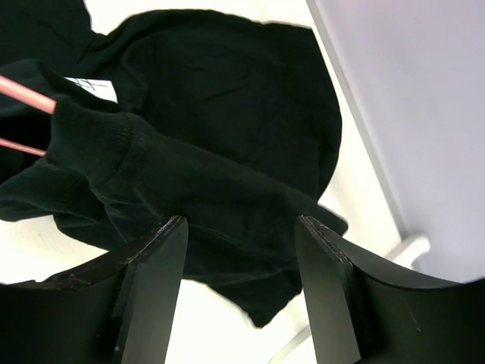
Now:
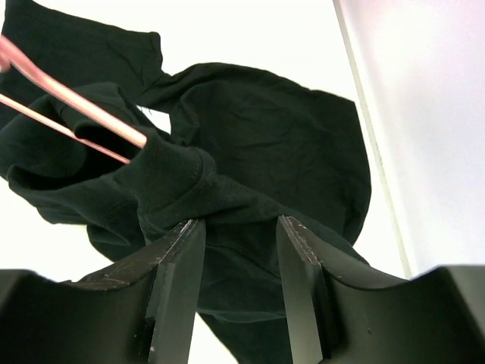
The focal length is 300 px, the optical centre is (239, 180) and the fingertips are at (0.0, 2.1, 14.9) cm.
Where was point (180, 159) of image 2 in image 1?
[101, 126]
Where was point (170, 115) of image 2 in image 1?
[112, 81]
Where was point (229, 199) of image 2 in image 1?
[172, 164]
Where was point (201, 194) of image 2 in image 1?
[138, 161]
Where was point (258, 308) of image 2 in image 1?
[234, 268]
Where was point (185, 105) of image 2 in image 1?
[128, 67]
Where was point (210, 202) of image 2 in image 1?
[151, 168]
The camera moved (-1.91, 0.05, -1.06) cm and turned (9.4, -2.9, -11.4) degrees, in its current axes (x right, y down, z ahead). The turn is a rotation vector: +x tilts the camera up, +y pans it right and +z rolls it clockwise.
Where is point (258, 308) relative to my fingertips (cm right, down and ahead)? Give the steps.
Match in image 1: (234, 268)
Lens distortion: small
With the camera's turn undone = (234, 268) rotated by (-9.4, 2.9, 11.4) degrees = (226, 323)
Shift in x = 226 - 258 = -32 px
Pixels from centre = 226 - 239 = -13 px
Depth = (focal length * move right - pixels from centre * move ahead) / shift = (300 * (-1.91) - (-13) * (-1.06)) / (-32) = (-573 - 13.78) / (-32) = -586.78 / (-32) = 18.3 cm
Right of the camera = (x - centre x) * depth / focal length = (258 - 239) * 18.3 / 300 = 1.2 cm
Down from the camera = (y - centre y) * depth / focal length = (308 - 180) * 18.3 / 300 = 7.8 cm
From the fingertips = (right, down, depth) - fingertips = (1.2, 7.8, 18.3) - (0.0, 2.1, 14.9) = (1.2, 5.7, 3.4) cm
Between the fingers? no
